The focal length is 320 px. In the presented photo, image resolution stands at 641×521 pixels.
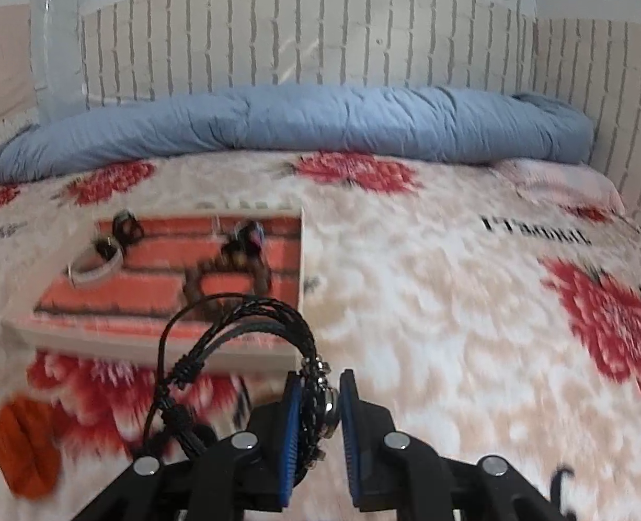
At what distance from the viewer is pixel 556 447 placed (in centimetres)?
17.0

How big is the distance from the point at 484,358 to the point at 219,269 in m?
0.280

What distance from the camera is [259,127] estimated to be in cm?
72.5

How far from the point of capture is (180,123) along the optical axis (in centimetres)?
71.2

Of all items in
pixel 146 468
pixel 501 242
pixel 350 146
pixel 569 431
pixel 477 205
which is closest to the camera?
pixel 146 468

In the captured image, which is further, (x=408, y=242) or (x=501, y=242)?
(x=501, y=242)

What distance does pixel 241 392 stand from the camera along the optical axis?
229 millimetres

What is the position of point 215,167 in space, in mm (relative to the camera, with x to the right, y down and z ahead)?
(-225, -205, 656)

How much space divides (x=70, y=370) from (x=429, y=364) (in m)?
0.324

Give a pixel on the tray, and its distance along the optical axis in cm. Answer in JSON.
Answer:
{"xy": [150, 342], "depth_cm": 21.7}

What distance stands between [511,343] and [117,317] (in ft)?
1.280

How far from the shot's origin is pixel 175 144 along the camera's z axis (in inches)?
28.78

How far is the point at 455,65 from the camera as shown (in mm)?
986

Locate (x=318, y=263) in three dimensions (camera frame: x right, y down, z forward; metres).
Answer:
(-0.002, 0.003, 0.373)

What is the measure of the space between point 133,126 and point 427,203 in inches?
29.65

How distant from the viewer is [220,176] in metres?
0.602

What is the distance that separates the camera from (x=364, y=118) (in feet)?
2.384

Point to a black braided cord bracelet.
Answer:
(260,318)

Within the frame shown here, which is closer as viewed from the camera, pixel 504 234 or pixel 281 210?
pixel 281 210
